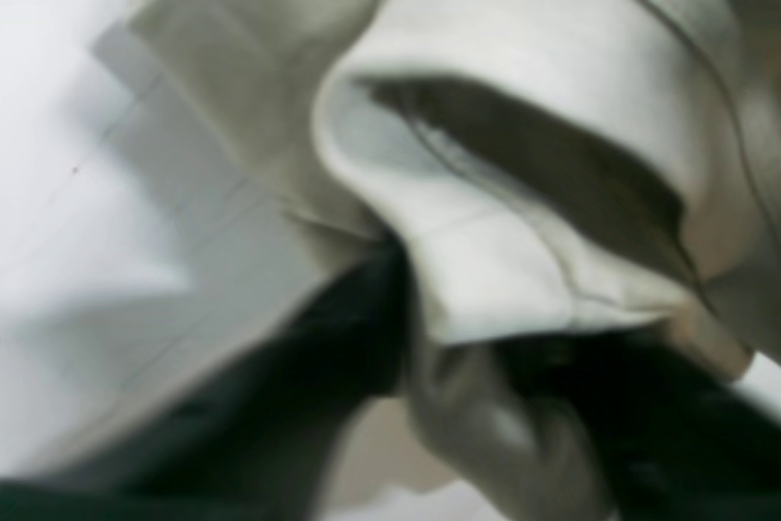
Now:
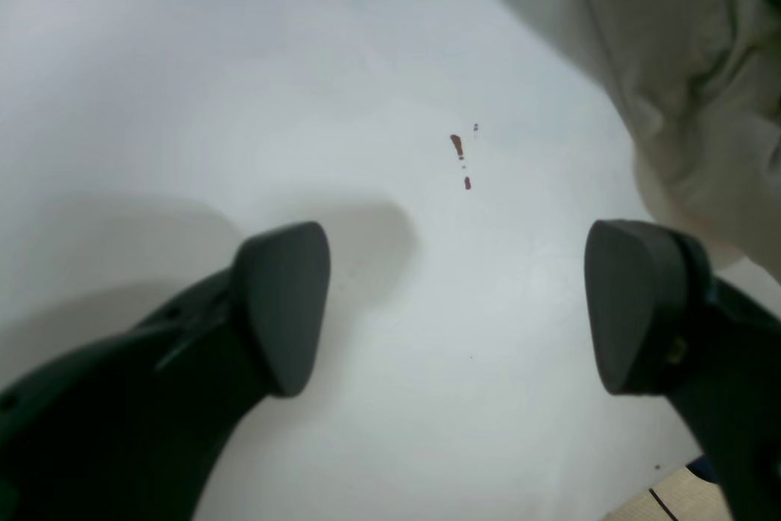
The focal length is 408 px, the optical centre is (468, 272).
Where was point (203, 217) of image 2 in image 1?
out of view
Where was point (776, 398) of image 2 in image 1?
on the gripper
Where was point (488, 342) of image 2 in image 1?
out of view
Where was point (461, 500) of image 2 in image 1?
out of view
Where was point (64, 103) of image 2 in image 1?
out of view
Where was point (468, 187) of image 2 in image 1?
out of view
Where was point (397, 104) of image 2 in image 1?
out of view
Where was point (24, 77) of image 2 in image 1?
out of view
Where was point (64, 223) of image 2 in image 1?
out of view
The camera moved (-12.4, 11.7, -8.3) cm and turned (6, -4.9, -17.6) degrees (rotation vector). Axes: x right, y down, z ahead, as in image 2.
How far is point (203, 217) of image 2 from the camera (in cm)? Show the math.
Same point in image 1: out of view, so can't triangulate
Estimated depth ≈ 15.5 cm
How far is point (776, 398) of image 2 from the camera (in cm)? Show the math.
Same point in image 1: it moves with the camera, so can't triangulate
Estimated depth ≈ 6.0 cm
